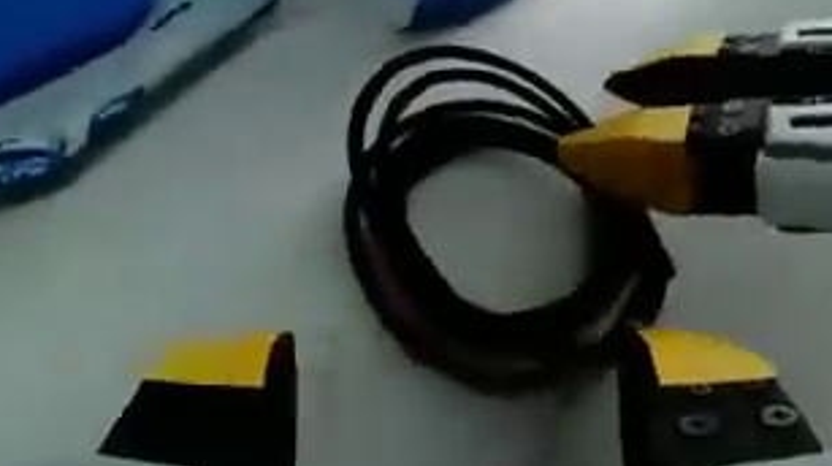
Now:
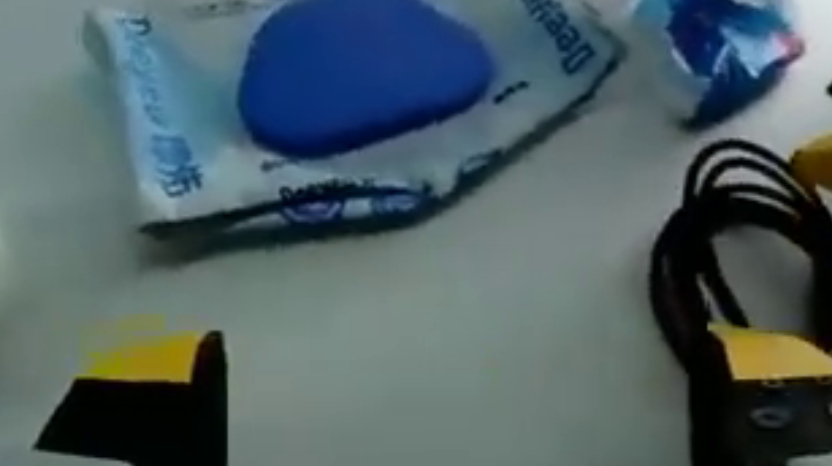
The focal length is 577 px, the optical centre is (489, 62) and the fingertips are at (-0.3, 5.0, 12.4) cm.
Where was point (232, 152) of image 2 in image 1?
out of view
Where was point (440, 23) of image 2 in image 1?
out of view
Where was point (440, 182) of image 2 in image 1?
[74, 137]
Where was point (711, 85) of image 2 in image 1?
out of view
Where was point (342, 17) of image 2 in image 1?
out of view
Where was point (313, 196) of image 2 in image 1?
out of view
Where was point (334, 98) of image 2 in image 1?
out of view
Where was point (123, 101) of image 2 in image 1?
out of view
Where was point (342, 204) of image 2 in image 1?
out of view
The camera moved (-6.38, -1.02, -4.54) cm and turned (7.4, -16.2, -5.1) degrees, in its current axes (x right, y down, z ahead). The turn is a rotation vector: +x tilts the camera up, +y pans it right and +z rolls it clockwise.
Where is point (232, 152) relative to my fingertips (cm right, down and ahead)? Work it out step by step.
Same point in image 1: out of view, so can't triangulate
Depth ≈ 18.9 cm
Right of the camera ≈ -9.1 cm
Down from the camera ≈ 3.2 cm
From the fingertips = (right, down, depth) - fingertips = (-9.1, 3.2, 18.9) - (-0.3, 5.0, 12.4) = (-8.8, -1.8, 6.5) cm
Would closing now pinch that exact spot? no
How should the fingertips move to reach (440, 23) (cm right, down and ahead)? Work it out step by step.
Same point in image 1: out of view, so can't triangulate
Depth ≈ 25.1 cm
Right of the camera = (x - centre x) * depth / focal length = (440 - 489) * 25.1 / 577 = -2.1 cm
Down from the camera = (y - centre y) * depth / focal length = (23 - 62) * 25.1 / 577 = -1.7 cm
From the fingertips = (right, down, depth) - fingertips = (-2.1, -1.7, 25.1) - (-0.3, 5.0, 12.4) = (-1.8, -6.7, 12.7) cm
Would closing now pinch that exact spot? no
